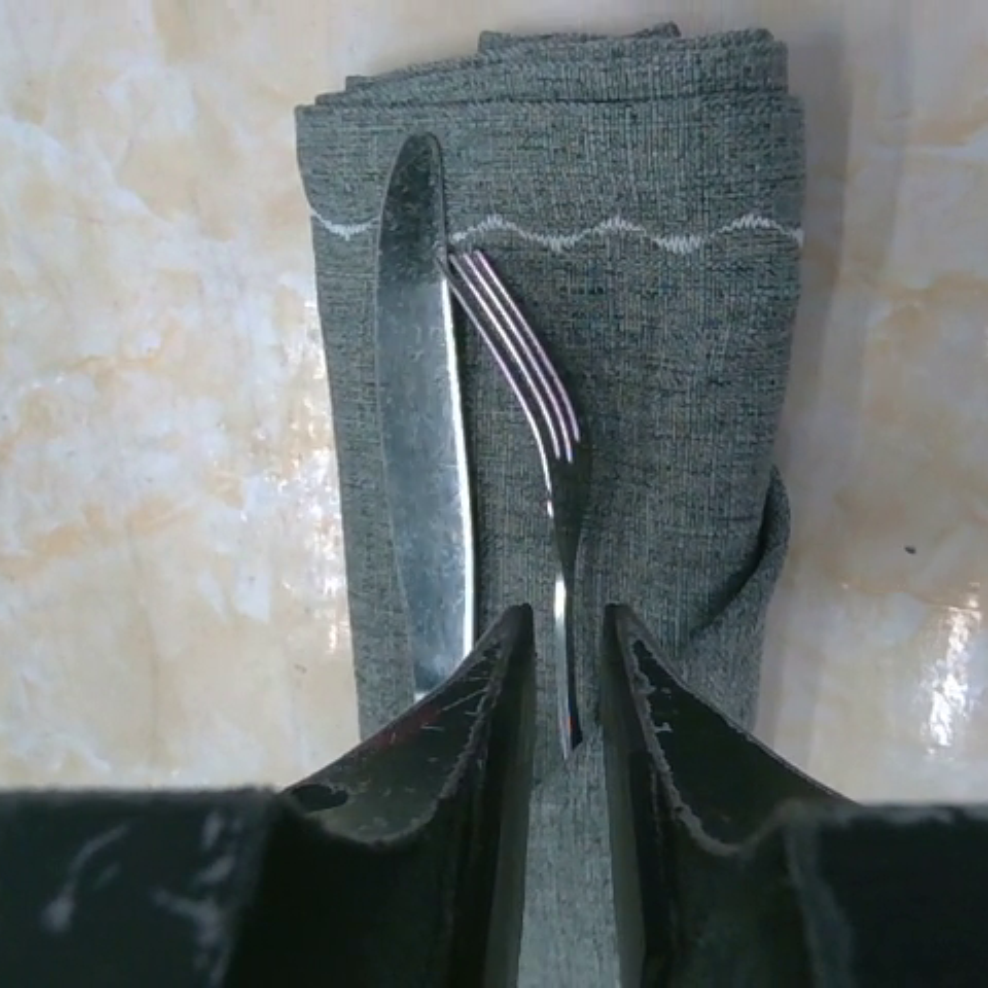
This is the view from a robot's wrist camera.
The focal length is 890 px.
(1) The silver fork left of the gripper?
A) Yes B) No
Solution: A
(2) Suppose you drive the end effector forward by 10cm. Would you still come up short of the cloth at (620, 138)?
A) Yes B) No
Solution: B
(3) Sideways adjustment for the knife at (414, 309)?
A) right 3cm B) left 3cm
Solution: B
(4) From the camera, how far is the silver fork?
A) 10cm B) 16cm C) 6cm
Solution: B
(5) What's the camera depth reading for the knife?
A) 9cm B) 17cm C) 33cm
Solution: B
